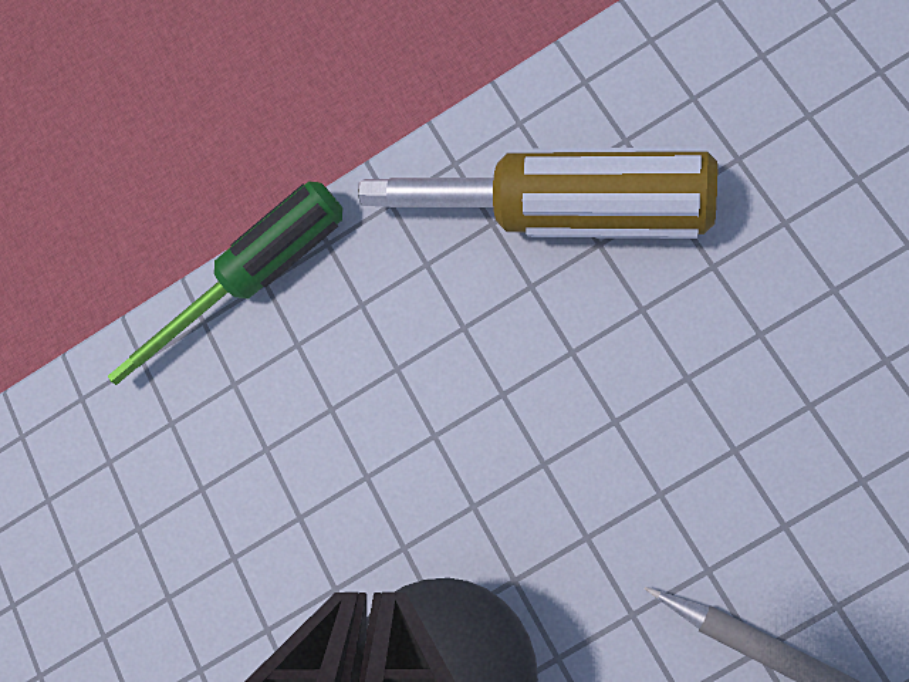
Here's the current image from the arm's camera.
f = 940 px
The along-axis distance from the fingertips to the screwdriver at pixel (577, 192) works out to sixteen centimetres.
Relative to the jaws, the side-to-side position of the screwdriver at pixel (577, 192) is five centimetres to the right.
The distance separating the ball from the fingertips is twelve centimetres.
Measured along the approach axis, the fingertips are short of the screwdriver at pixel (254, 260) by nineteen centimetres.
Aligning the TCP with the screwdriver at pixel (254, 260) requires a shift to the left.
